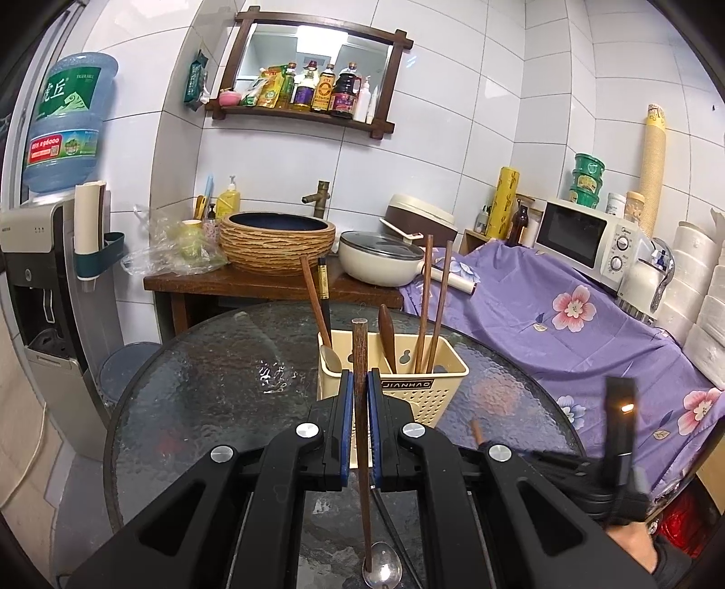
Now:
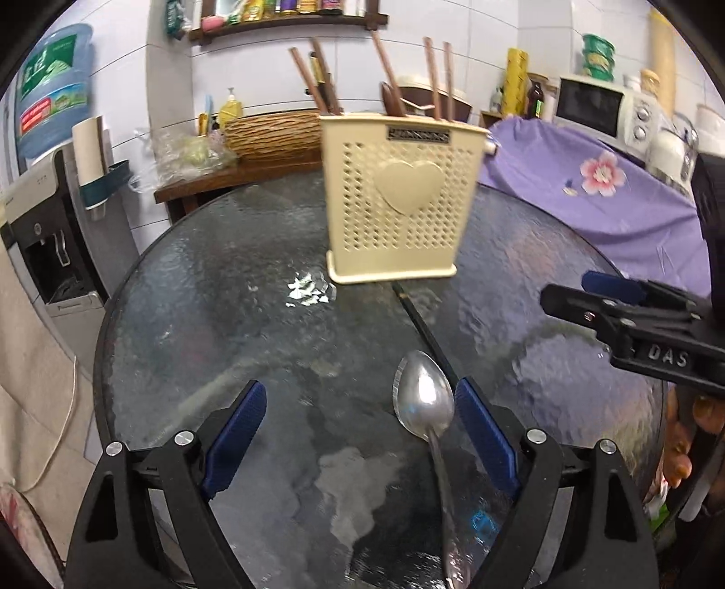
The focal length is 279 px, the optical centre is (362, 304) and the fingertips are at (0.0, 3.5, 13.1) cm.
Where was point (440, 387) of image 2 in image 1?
[395, 569]
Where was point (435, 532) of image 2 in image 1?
out of view
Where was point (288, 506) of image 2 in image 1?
out of view
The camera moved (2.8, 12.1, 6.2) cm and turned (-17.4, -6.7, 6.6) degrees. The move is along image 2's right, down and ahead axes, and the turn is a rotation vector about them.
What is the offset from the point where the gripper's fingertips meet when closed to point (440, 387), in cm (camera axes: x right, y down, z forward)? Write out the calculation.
Match in image 1: (395, 569)
Lens distortion: too large to triangulate
Depth ≈ 16.5 cm
Right of the camera ≈ 4.9 cm
Down from the camera ≈ 5.2 cm
Offset = (right, down, depth) − fingertips = (4.9, 5.2, 16.5) − (0.0, 3.5, 13.1) = (4.9, 1.7, 3.4) cm
Would the fingertips close on that exact spot? no
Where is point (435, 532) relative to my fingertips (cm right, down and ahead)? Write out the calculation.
Match in image 1: out of view, so can't triangulate
Depth ≈ 11.1 cm
Right of the camera ≈ 4.0 cm
Down from the camera ≈ 12.6 cm
Offset = (right, down, depth) − fingertips = (4.0, 12.6, 11.1) − (0.0, 3.5, 13.1) = (4.0, 9.1, -2.0) cm
Would the fingertips close on that exact spot? no
